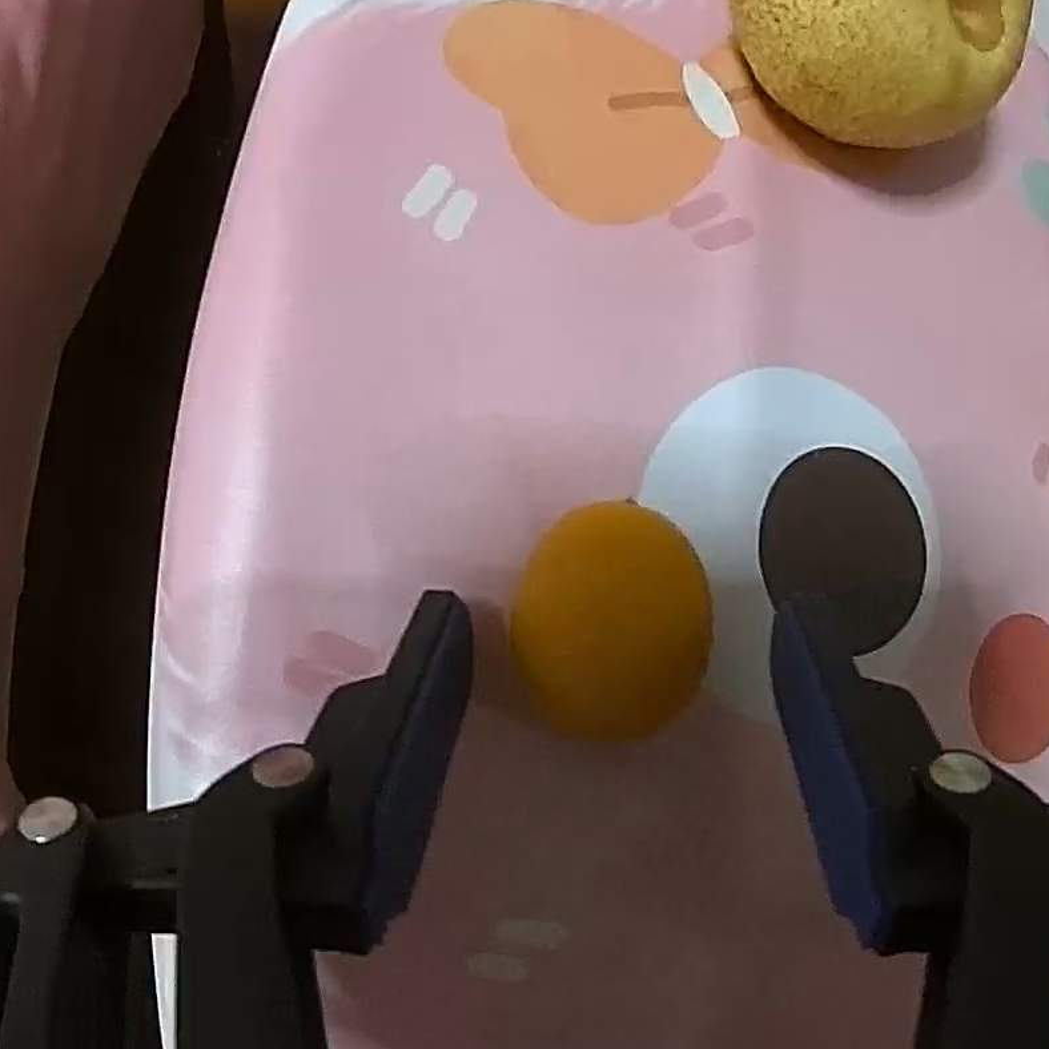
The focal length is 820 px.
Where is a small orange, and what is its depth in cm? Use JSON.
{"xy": [613, 619], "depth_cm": 11.2}
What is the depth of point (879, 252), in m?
0.175
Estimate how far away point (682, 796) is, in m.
0.130
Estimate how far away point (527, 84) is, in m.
0.157
